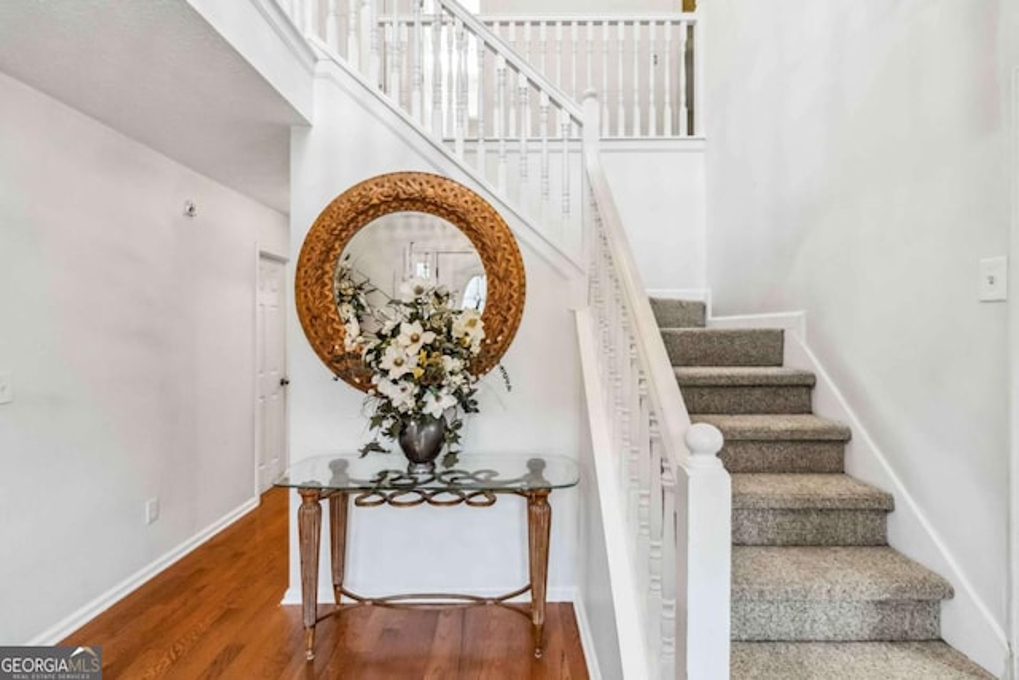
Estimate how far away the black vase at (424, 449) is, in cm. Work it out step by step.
Endpoints: (422, 420), (421, 474)
True size ≈ 22.8 cm
Size in the image = √((422 − 421)² + (474 − 420)²) = 54 px
Focal length ≈ 570 px
Depth = focal length × true size ÷ size in the image = 570 × 22.8 ÷ 54 = 240.7 cm
